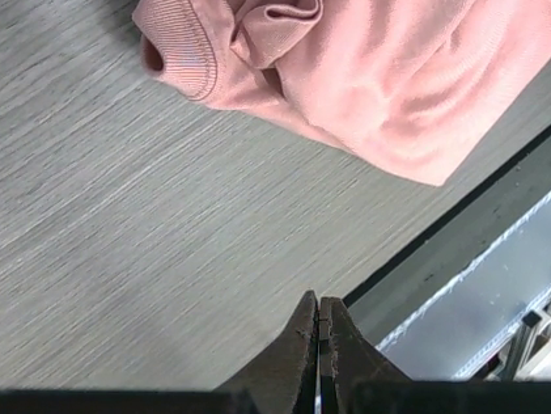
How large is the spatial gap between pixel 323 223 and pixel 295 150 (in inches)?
2.89

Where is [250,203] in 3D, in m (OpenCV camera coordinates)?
(-0.013, -0.002, 0.285)

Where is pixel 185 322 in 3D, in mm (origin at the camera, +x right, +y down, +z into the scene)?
(-53, 69, 312)

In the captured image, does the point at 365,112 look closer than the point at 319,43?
No

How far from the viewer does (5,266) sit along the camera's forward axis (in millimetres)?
221

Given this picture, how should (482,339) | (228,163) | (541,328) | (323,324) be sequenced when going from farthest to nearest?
(541,328) → (482,339) → (228,163) → (323,324)

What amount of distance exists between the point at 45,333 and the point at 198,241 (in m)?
0.08

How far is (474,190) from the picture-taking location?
1.493ft

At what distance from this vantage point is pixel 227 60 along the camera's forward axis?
19.8cm

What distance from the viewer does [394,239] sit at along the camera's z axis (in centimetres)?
40.8

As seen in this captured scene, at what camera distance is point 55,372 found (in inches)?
10.74

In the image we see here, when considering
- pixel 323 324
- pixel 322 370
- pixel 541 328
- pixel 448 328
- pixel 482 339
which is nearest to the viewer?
pixel 322 370

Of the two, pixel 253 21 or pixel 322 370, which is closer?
pixel 322 370

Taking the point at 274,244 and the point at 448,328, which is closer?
the point at 274,244

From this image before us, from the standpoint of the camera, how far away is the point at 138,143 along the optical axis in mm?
223

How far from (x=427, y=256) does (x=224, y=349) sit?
0.21 meters

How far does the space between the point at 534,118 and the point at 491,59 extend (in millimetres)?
189

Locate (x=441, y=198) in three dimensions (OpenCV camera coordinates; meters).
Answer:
(0.138, -0.007, 0.415)

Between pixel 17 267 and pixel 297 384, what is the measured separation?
0.18 metres

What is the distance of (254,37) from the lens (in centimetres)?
19.7

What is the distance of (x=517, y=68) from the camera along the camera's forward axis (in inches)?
11.64

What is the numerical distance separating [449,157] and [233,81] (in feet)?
0.62

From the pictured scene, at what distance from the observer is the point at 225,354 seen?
0.36 m
